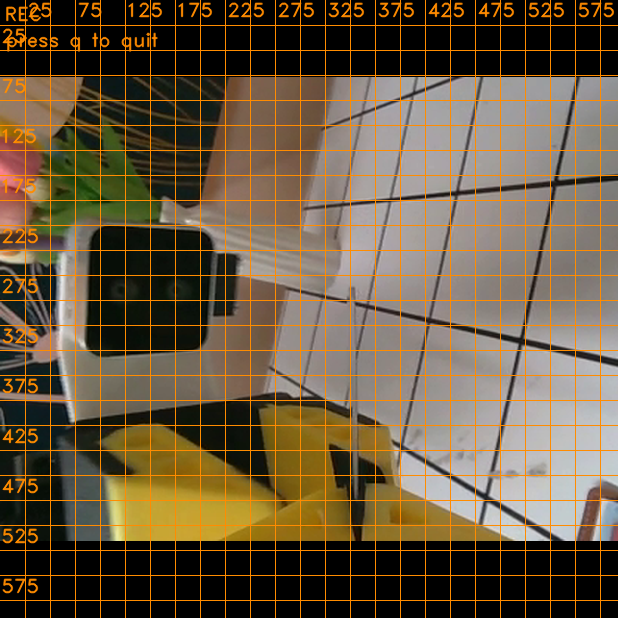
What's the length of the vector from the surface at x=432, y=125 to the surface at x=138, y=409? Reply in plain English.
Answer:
That's roughly 385 millimeters.
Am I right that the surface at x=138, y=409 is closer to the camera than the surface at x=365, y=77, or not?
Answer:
Yes.
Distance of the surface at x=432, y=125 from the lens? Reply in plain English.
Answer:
The depth is 494 millimeters.
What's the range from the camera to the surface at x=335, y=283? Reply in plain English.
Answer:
609 millimeters, roughly.
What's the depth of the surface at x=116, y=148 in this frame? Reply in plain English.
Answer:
Roughly 563 millimeters from the viewpoint.
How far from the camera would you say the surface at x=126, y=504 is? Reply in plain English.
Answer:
Roughly 125 millimeters from the viewpoint.
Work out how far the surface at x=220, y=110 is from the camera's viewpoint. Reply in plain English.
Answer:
747 millimeters, roughly.
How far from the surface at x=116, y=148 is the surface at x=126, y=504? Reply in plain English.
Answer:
roughly 500 millimeters
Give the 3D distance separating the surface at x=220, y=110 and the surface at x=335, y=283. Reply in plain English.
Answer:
About 299 millimeters, straight-line.
